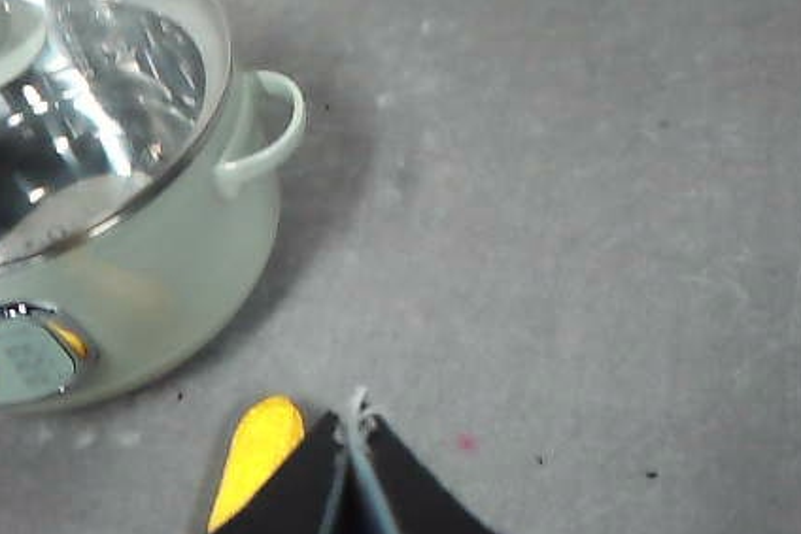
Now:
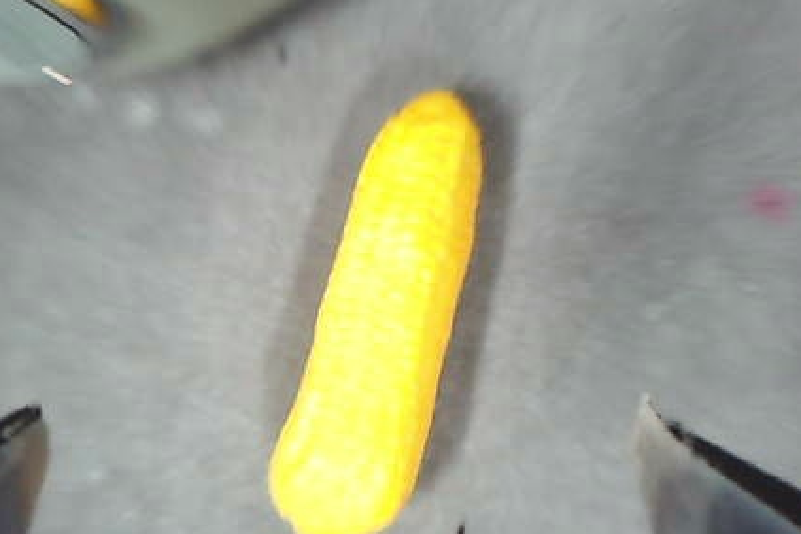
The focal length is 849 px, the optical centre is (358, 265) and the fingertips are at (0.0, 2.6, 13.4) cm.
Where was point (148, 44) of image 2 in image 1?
[107, 378]
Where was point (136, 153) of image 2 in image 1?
[81, 465]
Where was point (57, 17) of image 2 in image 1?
[66, 350]
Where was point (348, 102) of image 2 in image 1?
[221, 418]
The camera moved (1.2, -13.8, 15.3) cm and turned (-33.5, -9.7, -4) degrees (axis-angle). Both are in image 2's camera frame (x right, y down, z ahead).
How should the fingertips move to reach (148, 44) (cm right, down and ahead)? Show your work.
Same point in image 1: (107, 378)
Lens distortion: small
Corrected for the turn = (107, 378) rotated by (33.5, 9.7, 4) degrees = (254, -158)
Shift in y = -158 - 44 = -202 px
Pixels from centre = -158 - 265 = -423 px
Depth = (focal length * move down - pixels from centre * move ahead) / shift = (849 * (-13.8) - (-423) * 15.3) / (-202) = (-11716.2 - (-6471.9)) / (-202) = -5244.3 / (-202) = 26.0 cm
Right of the camera = (x - centre x) * depth / focal length = (148 - 358) * 26.0 / 849 = -6.4 cm
Down from the camera = (y - centre y) * depth / focal length = (44 - 265) * 26.0 / 849 = -6.8 cm
From the fingertips = (right, down, depth) - fingertips = (-6.4, -6.8, 26.0) - (0.0, 2.6, 13.4) = (-6.4, -9.4, 12.6) cm
Between the fingers? no
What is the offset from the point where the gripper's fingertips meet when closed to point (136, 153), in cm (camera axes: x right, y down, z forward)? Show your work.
Same point in image 1: (81, 465)
Lens distortion: small
Corrected for the turn = (81, 465) rotated by (33.5, 9.7, 4) degrees = (233, -62)
Shift in y = -62 - 153 = -215 px
Pixels from centre = -62 - 265 = -327 px
Depth = (focal length * move down - pixels from centre * move ahead) / shift = (849 * (-13.8) - (-327) * 15.3) / (-215) = (-11716.2 - (-5003.1)) / (-215) = -6713.1 / (-215) = 31.2 cm
Right of the camera = (x - centre x) * depth / focal length = (136 - 358) * 31.2 / 849 = -8.2 cm
Down from the camera = (y - centre y) * depth / focal length = (153 - 265) * 31.2 / 849 = -4.1 cm
From the fingertips = (right, down, depth) - fingertips = (-8.2, -4.1, 31.2) - (0.0, 2.6, 13.4) = (-8.2, -6.7, 17.8) cm
Between the fingers? no
